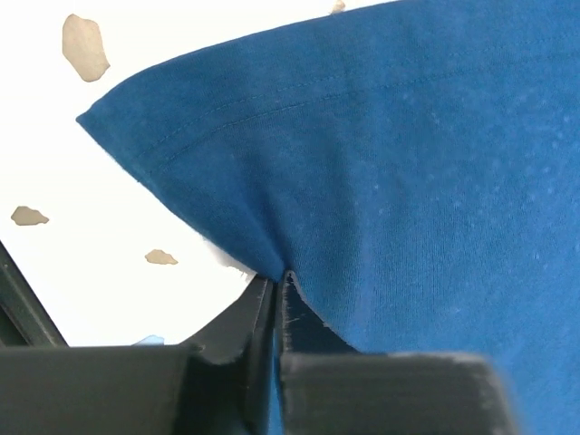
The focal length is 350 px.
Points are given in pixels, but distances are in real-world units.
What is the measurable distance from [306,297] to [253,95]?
0.09 metres

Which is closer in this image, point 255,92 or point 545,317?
point 255,92

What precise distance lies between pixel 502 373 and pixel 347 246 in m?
0.13

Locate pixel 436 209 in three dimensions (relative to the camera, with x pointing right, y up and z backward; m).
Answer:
(0.058, 0.004, -0.145)

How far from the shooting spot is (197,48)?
4.39 inches

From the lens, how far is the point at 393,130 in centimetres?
12.9

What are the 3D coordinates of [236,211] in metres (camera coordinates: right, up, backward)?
(-0.022, 0.003, -0.134)

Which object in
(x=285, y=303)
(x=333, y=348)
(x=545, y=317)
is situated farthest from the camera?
(x=545, y=317)

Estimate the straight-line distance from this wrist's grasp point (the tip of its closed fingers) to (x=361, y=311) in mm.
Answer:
43

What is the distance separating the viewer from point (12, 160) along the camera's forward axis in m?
0.12

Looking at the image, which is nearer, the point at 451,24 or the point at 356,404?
the point at 356,404

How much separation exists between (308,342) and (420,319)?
0.360 feet

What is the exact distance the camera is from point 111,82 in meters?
0.11

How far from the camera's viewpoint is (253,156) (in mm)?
128

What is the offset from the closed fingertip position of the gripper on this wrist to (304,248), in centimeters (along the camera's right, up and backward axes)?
(1.1, 1.3, 0.3)

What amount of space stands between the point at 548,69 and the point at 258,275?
0.13 metres

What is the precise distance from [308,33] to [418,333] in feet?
0.46

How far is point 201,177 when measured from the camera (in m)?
0.13

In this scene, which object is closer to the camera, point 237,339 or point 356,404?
point 356,404

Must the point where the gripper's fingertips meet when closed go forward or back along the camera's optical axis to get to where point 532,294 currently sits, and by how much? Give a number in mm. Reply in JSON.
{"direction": "forward", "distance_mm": 22}

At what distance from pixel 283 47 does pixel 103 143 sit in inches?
2.71

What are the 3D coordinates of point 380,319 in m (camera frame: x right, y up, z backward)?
(0.039, -0.046, -0.165)

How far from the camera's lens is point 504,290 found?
0.17 metres

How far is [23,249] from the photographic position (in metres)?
0.13

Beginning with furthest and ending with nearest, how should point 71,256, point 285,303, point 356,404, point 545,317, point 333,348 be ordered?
1. point 545,317
2. point 71,256
3. point 285,303
4. point 333,348
5. point 356,404

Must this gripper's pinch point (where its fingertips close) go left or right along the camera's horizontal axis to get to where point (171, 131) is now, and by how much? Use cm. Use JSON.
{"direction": "left", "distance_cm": 3.5}

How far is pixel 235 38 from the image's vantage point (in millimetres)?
112
